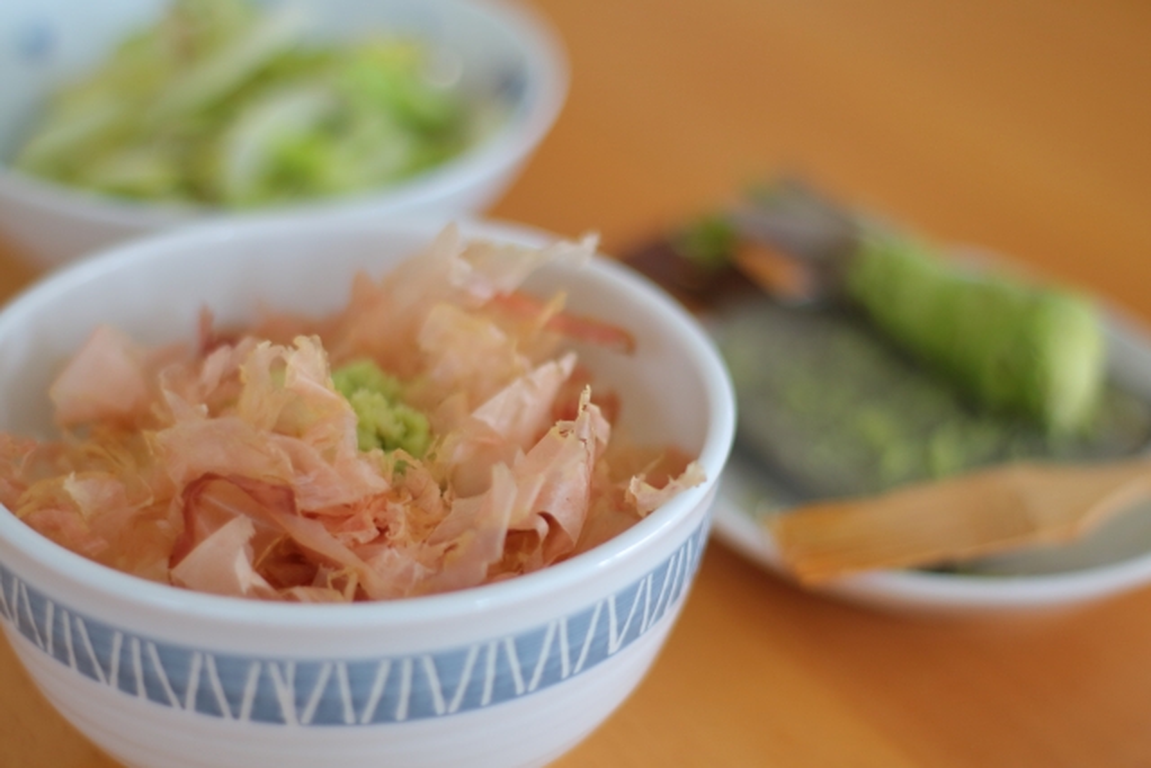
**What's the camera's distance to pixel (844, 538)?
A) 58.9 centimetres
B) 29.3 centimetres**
B

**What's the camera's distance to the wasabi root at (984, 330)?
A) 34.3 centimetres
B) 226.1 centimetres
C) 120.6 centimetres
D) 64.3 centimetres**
A

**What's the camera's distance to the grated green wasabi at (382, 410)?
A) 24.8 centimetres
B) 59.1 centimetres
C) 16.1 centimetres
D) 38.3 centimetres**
A

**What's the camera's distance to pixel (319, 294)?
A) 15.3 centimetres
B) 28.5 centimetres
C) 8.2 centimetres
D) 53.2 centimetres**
B

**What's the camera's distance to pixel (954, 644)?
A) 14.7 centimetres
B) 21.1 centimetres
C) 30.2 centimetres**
C

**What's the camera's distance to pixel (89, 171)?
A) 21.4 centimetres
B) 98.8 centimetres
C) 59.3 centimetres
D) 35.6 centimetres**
D

